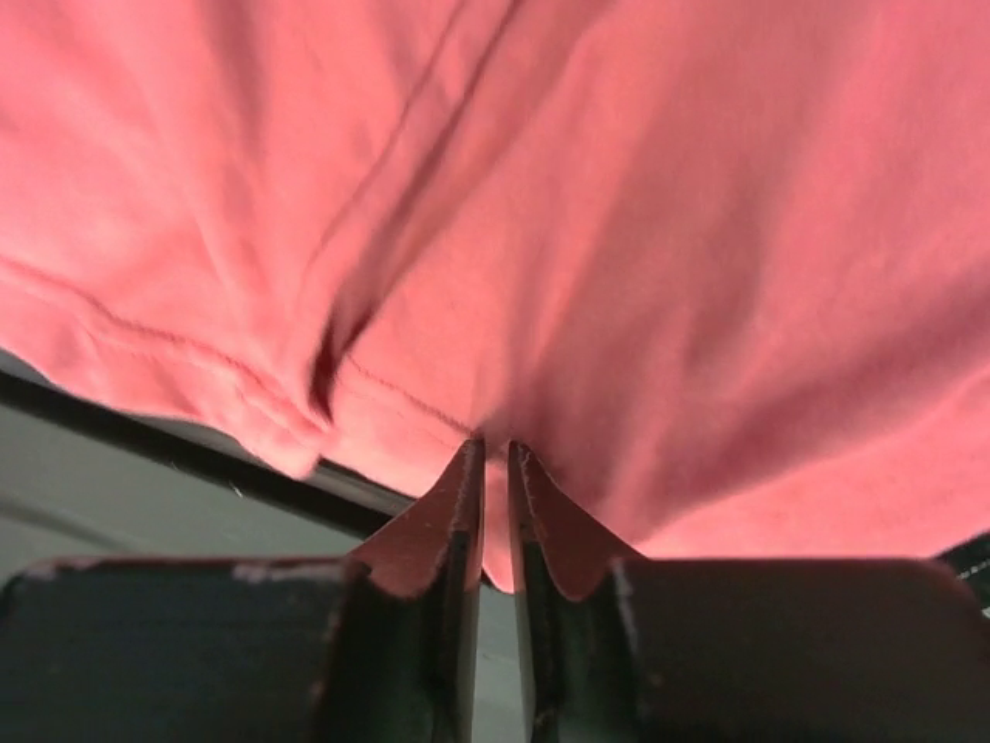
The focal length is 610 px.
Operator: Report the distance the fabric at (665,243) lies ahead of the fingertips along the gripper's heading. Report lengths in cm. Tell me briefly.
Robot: Close to 0.9 cm.
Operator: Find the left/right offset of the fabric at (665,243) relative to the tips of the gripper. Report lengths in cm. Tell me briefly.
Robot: Roughly 3.2 cm right.
